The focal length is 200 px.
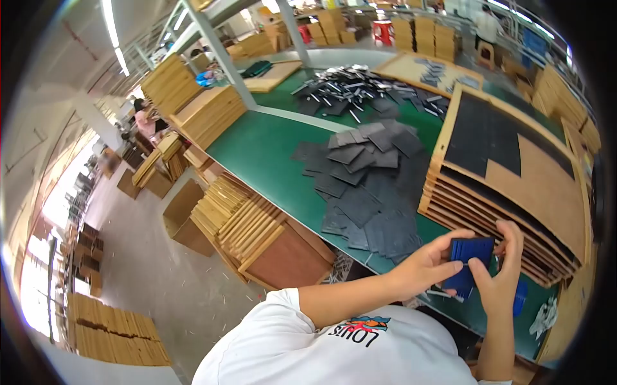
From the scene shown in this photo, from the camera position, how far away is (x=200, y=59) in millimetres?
1664

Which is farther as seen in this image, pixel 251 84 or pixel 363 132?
pixel 251 84

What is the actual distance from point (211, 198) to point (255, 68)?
91.8 centimetres

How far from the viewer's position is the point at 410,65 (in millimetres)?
672

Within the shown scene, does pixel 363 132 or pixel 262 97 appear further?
pixel 262 97

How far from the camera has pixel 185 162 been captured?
2059 mm

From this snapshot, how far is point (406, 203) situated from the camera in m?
0.407

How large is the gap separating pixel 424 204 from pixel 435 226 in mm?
62

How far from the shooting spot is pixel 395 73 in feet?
2.156

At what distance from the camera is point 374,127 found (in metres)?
0.548

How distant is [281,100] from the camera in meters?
0.795

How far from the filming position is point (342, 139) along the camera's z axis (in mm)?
544

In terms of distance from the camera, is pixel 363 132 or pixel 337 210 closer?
pixel 337 210

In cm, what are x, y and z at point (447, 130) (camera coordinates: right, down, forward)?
(24.6, -11.6, 26.2)

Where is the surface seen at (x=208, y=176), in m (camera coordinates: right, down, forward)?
(-0.789, -0.176, 1.490)

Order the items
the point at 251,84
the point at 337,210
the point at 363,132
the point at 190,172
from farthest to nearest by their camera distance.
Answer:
the point at 190,172 > the point at 251,84 > the point at 363,132 > the point at 337,210

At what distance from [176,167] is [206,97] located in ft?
5.112

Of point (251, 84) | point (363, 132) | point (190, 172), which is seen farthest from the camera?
point (190, 172)

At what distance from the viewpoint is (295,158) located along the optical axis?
597 mm

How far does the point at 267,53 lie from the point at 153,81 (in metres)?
1.904

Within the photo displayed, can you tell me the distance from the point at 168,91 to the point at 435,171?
125.6 centimetres

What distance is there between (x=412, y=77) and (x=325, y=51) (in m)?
0.711

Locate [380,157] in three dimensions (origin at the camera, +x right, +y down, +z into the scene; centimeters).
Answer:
(19.2, -10.3, 47.2)
